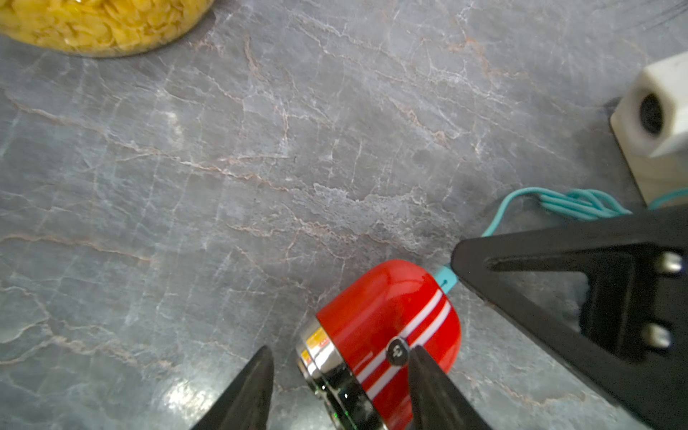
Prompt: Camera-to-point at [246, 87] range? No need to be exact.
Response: 140 millimetres

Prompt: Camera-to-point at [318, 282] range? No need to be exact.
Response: 128 millimetres

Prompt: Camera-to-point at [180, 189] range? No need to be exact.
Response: 122 millimetres

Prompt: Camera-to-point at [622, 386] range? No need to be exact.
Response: 71 millimetres

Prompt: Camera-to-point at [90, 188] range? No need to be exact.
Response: 114 millimetres

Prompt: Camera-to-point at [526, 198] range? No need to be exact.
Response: 167 millimetres

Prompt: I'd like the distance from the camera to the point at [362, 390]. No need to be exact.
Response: 90 millimetres

